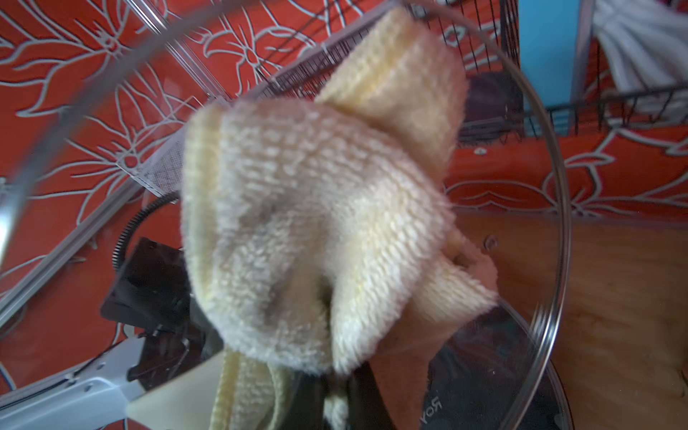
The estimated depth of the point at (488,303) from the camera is 7.4 centimeters.
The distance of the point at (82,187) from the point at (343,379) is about 73.9 centimeters.
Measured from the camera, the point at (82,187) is 53.6 centimeters away.
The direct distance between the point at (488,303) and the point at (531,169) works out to 44.7 centimeters.
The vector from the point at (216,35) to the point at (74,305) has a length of 64.5 centimeters.
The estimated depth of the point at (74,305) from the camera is 53.0 centimeters.
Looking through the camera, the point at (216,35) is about 55.0 centimeters away.
